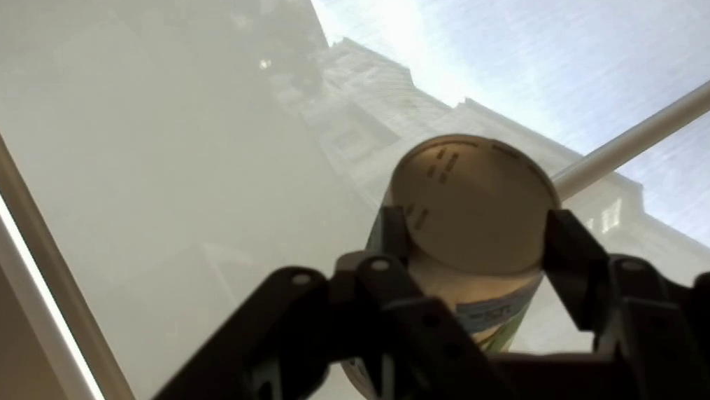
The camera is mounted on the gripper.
Give the 3D distance separating the spot at (277,171) and the spot at (446,120).
A) 0.40 metres
B) 1.06 metres
C) 0.66 metres
A

From the viewpoint of this shot, is the spot at (637,77) under 2 metres away?
A) Yes
B) No
A

dist the spot at (167,179) to the spot at (637,77)?
A) 8.01 metres
B) 1.17 metres
C) 2.22 metres
D) 4.21 metres
B

The spot at (443,36): more than 2 metres from the lens or not?
A) Yes
B) No
B

The spot at (446,120) — depth?
A) 2.45 metres
B) 1.17 metres
B

So how far away from us is the spot at (277,171) in this picture?
A) 1.06 metres
B) 2.23 metres
C) 4.70 metres
D) 0.51 metres
A

